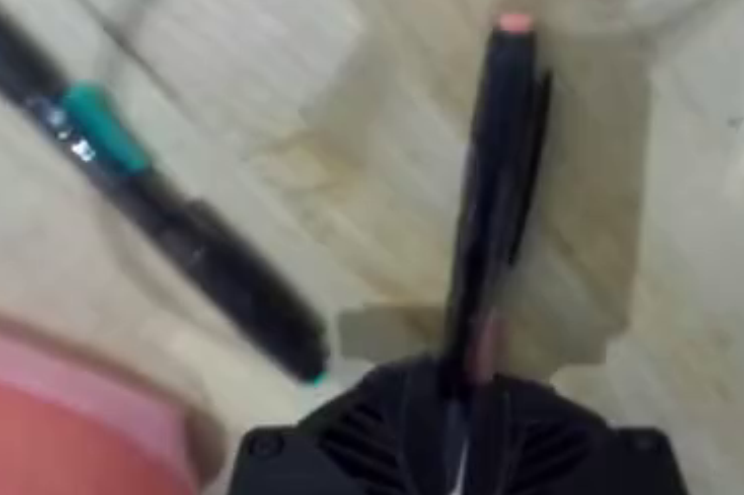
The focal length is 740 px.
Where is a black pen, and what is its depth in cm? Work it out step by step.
Location: (252, 295)
Opposite edges: (99, 188), (140, 146)
Apparent size = √((140 - 99)² + (188 - 146)²) = 59 px
Physical size ≈ 1.4 cm
Distance = focal length · physical size / apparent size = 740 · 1.4 / 59 = 17.6 cm
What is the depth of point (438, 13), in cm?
16.0
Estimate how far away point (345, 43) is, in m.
0.164
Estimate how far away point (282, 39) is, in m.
0.164
